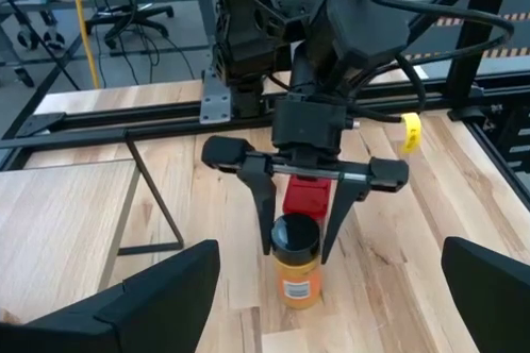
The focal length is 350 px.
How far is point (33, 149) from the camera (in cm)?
54.7
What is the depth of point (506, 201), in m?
0.470
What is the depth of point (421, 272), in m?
0.399
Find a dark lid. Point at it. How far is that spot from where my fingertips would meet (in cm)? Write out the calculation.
Where the fingertips would meet: pixel (336, 255), depth ≈ 11.0 cm
Dark lid: pixel (295, 233), depth ≈ 30.5 cm
Forward = object depth - fingertip depth = 30.5 - 11.0 = 19.5 cm
Right of the fingertips ≈ -1.8 cm
Down from the fingertips ≈ 1.5 cm
Straight-line distance = √(forward² + right² + down²) = √(19.5² + (-1.8)² + 1.5²) = 19.6 cm
